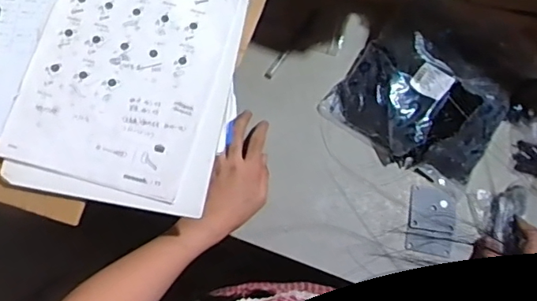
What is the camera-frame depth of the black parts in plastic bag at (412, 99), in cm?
71.4
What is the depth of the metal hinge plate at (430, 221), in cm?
70.7
